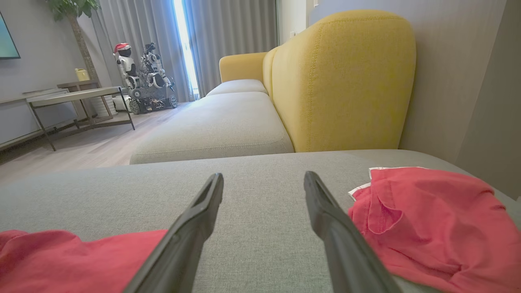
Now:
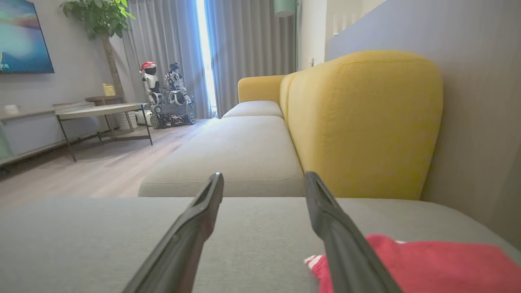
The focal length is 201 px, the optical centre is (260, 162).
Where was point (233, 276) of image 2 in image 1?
[233, 205]
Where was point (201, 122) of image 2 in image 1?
[183, 105]
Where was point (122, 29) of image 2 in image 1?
[91, 8]
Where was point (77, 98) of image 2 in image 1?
[49, 85]
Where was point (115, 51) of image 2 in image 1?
[84, 32]
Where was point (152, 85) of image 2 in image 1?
[128, 68]
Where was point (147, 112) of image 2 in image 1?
[125, 97]
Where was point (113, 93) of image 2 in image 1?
[87, 78]
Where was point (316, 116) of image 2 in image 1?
[300, 77]
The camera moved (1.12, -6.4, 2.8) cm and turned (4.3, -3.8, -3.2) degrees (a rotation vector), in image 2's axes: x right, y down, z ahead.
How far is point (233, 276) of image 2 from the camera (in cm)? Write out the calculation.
Same point in image 1: (233, 205)
Lens distortion: small
Corrected for the turn = (233, 205) rotated by (-4.3, 3.8, 3.2) degrees = (243, 219)
Parallax in y = 219 − 276 = -57 px
Pixels from centre = 219 − 162 = 57 px
Depth = (focal length × move down − pixels from centre × move ahead) / parallax = (201 × (-6.4) − 57 × 2.8) / (-57) = (-1286.4 − 159.6) / (-57) = -1446 / (-57) = 25.4 cm
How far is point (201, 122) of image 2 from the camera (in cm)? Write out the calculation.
Same point in image 1: (183, 105)
Lens distortion: small
Corrected for the turn = (183, 105) rotated by (-4.3, 3.8, 3.2) degrees = (202, 118)
Parallax in y = 118 − 122 = -4 px, too small to triangulate
Estimated depth ≈ 338.8 cm
